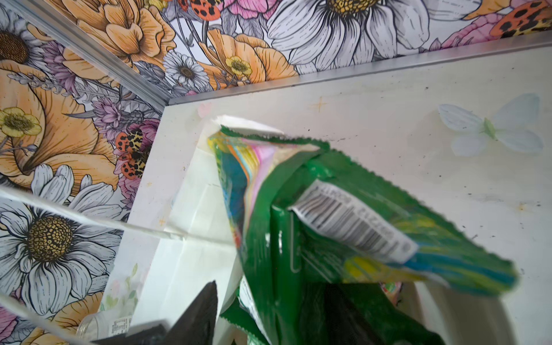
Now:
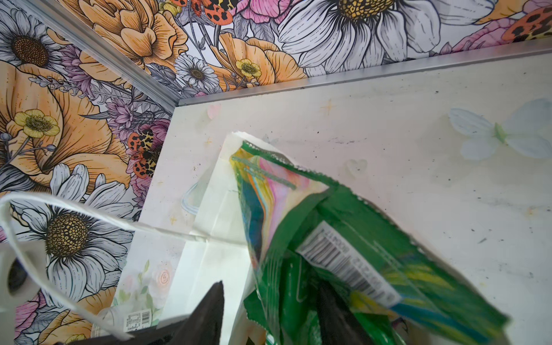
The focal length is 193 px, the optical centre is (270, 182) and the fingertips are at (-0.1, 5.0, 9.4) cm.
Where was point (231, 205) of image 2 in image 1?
[212, 200]
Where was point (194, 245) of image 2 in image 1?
[169, 243]
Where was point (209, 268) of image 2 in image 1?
[186, 269]
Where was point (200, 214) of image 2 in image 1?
[176, 208]
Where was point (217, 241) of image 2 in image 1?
[195, 239]
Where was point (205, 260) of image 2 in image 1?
[182, 260]
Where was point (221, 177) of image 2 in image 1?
[199, 168]
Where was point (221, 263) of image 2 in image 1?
[200, 263]
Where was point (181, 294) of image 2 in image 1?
[154, 299]
